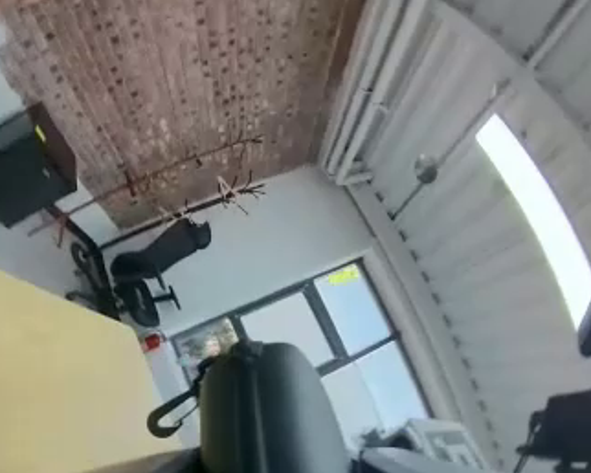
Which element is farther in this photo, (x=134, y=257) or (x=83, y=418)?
(x=134, y=257)

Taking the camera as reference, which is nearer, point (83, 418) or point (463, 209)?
point (83, 418)

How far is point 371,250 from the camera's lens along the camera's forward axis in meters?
2.823

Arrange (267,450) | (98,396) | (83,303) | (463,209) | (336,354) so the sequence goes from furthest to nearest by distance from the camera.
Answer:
(336,354) > (463,209) > (83,303) > (98,396) > (267,450)

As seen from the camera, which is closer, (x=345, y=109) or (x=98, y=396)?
(x=98, y=396)

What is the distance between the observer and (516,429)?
1703 mm

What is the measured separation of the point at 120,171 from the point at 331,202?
2006 mm

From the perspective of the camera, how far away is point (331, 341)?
2.548 meters

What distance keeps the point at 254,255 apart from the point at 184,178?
0.944 meters

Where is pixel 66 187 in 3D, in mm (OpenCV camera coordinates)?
(-1201, -331, 1258)

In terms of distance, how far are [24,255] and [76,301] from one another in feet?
1.650

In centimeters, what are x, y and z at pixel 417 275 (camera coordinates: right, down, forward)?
(122.1, 35.4, 264.9)

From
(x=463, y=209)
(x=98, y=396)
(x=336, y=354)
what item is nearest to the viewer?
(x=98, y=396)

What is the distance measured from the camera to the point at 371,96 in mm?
2083

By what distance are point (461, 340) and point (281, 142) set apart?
2526 millimetres

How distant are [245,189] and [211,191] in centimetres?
42.4

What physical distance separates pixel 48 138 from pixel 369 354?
2984mm

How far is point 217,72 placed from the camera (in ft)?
5.800

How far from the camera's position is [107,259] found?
2305mm

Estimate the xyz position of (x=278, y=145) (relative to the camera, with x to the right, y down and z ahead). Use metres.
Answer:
(-0.159, -0.867, 2.684)

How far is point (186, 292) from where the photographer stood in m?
2.331

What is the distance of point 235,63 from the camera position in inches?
70.13

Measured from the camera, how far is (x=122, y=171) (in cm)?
198.1
